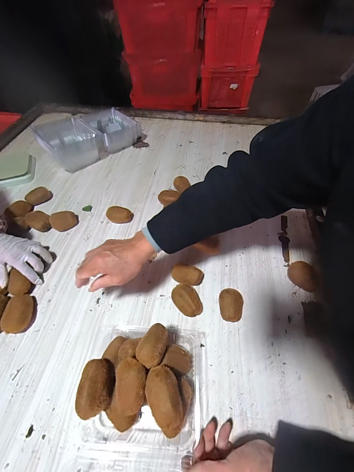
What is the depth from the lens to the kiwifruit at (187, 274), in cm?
49.5
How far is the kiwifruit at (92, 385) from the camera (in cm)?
33.4
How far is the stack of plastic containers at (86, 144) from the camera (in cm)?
78.8
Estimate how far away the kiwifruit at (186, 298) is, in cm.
46.6
